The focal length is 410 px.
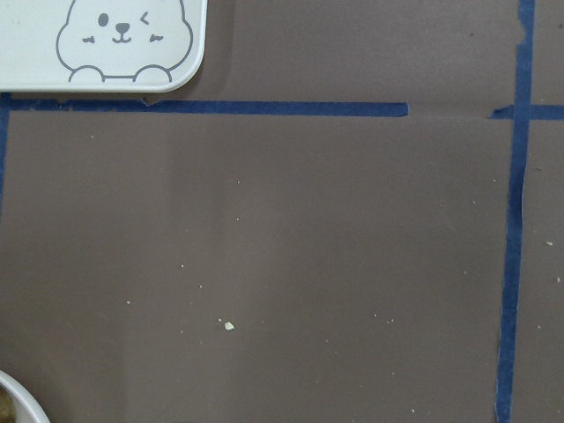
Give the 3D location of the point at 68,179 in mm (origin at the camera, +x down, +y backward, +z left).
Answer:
(-25, -325, 171)

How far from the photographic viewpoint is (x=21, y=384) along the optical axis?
32.6 centimetres

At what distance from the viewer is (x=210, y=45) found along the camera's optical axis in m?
0.307

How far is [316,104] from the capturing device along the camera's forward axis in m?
0.292

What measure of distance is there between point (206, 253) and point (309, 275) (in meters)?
0.078

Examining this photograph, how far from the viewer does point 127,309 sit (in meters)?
0.312

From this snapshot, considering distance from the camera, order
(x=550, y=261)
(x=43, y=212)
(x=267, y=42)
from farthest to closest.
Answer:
(x=43, y=212) → (x=267, y=42) → (x=550, y=261)

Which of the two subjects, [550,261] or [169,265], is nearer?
[550,261]

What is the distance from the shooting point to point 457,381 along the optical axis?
269 mm

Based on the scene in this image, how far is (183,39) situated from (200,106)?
0.053m

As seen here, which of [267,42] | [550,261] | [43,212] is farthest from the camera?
[43,212]

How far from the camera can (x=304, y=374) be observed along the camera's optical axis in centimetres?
28.7

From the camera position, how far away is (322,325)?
286 millimetres

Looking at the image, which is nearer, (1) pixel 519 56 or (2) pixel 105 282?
(1) pixel 519 56

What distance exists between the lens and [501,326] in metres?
0.265

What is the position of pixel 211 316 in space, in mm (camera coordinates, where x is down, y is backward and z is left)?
(79, -300, 52)

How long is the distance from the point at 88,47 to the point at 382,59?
0.748ft

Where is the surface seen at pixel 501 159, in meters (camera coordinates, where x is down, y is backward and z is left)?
(-0.034, -0.268, -0.144)

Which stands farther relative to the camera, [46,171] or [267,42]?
[46,171]

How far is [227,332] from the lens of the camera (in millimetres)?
298

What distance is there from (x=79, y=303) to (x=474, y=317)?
0.290 metres

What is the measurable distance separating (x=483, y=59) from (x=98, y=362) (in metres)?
0.356

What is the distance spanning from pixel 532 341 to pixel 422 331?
68 mm
